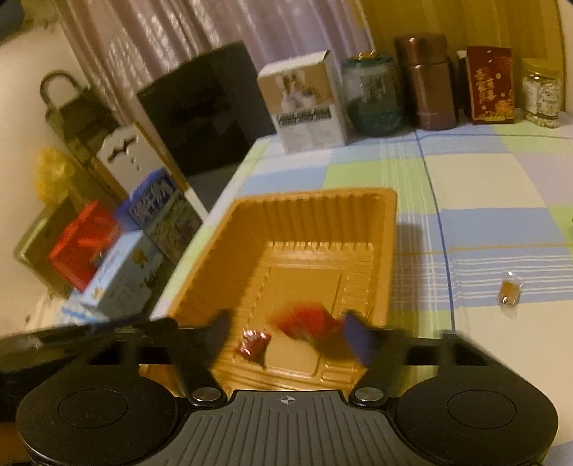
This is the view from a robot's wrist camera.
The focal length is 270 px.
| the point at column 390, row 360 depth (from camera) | 7 centimetres |
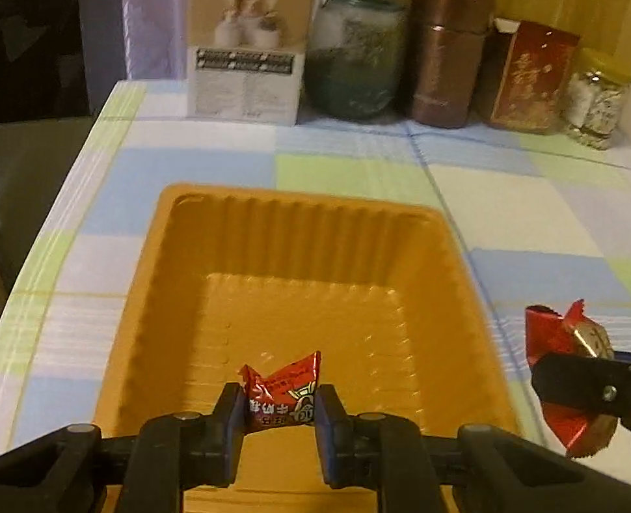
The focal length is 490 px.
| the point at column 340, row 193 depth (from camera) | 49 centimetres |
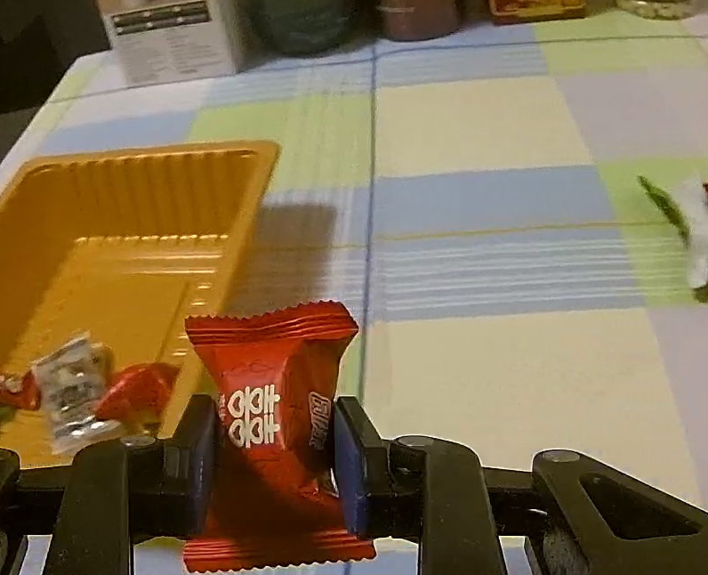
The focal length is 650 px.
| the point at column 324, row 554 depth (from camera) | 13 centimetres |
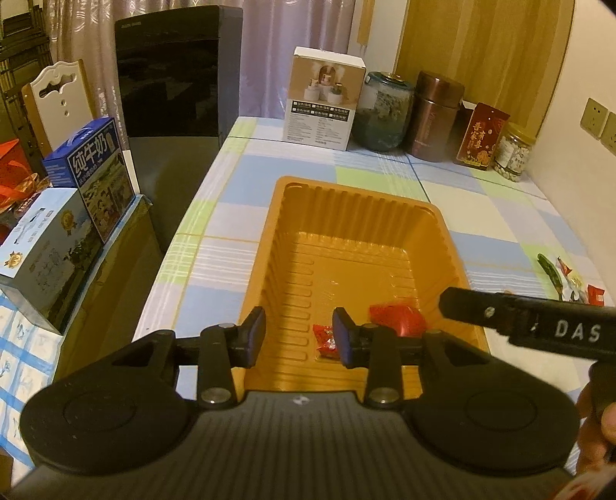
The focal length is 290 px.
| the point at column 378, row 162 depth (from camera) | 55 centimetres |
